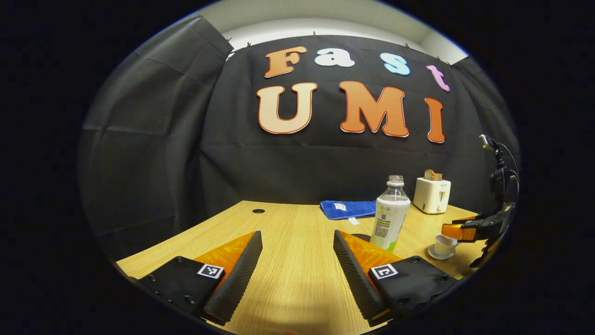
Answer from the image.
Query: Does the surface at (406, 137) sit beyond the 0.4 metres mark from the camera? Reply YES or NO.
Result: YES
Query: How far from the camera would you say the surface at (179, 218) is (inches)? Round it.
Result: 21 inches
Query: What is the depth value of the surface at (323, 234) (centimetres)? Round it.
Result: 38 centimetres
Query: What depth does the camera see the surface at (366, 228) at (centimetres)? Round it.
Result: 38 centimetres
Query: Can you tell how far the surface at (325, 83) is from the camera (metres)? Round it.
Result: 0.61 metres
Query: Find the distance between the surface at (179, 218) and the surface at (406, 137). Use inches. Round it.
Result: 48 inches
